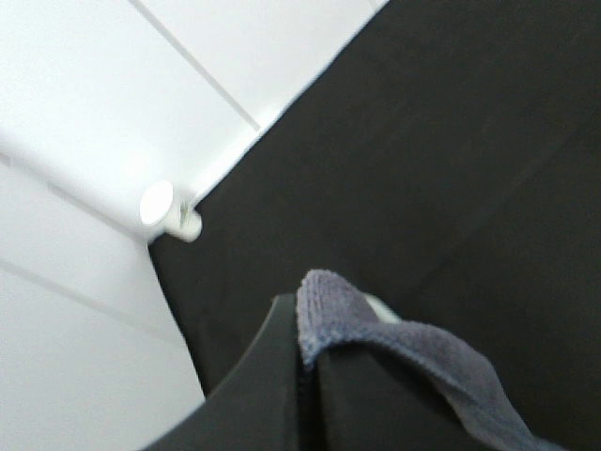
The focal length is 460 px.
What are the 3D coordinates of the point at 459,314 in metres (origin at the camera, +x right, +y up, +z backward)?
(0.174, -0.118, -0.504)

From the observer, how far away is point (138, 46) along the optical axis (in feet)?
2.464

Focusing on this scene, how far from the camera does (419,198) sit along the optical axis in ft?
1.999

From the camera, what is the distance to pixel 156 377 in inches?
24.85

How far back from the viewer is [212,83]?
2.738ft

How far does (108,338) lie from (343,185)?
1.281ft

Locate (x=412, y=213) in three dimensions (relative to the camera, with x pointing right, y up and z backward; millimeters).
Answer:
(149, -11, -605)

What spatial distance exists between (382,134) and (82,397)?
0.521 meters

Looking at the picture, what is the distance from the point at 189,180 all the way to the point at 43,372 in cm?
50.2

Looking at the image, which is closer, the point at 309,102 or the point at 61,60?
the point at 61,60

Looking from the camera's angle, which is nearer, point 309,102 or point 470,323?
point 470,323

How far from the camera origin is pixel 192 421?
66mm

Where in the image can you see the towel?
[427, 349]

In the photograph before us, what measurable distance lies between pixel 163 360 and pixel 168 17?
0.527m

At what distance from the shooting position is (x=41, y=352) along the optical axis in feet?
1.667

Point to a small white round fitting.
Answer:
[168,209]

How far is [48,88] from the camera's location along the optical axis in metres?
0.736

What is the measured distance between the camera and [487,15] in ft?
2.283

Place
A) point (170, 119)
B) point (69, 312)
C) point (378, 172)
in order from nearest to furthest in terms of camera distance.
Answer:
point (69, 312), point (378, 172), point (170, 119)
